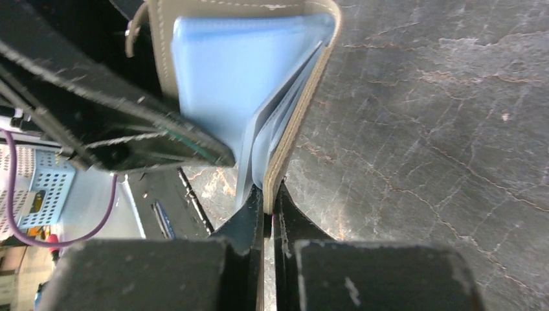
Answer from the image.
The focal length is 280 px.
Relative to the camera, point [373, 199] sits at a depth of 18.7 centimetres.
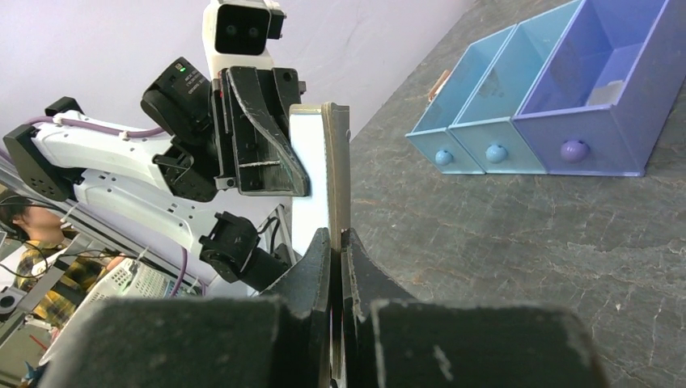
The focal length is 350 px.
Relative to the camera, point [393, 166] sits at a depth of 57.1 centimetres.
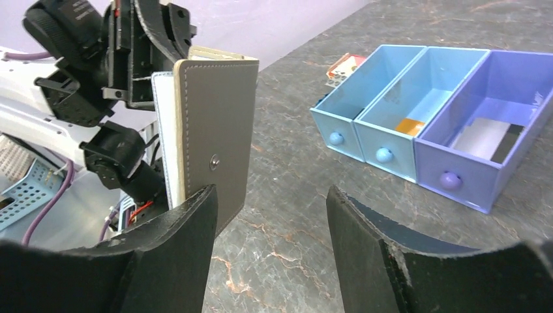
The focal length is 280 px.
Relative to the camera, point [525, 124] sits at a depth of 32.1 centimetres.
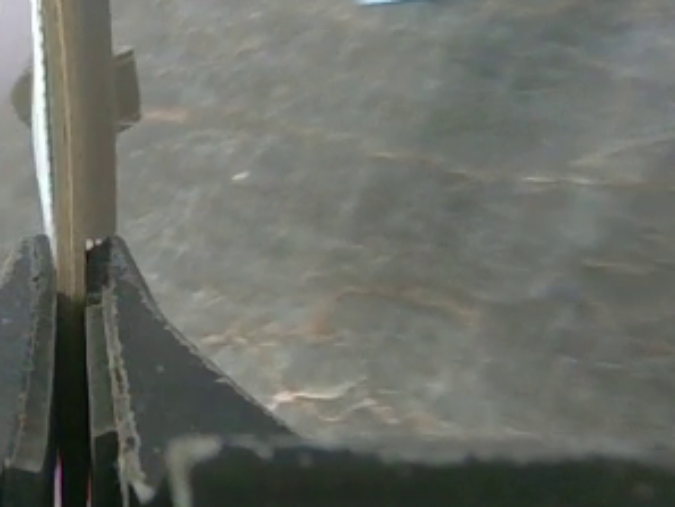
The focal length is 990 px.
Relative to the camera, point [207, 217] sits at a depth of 45.6 centimetres.
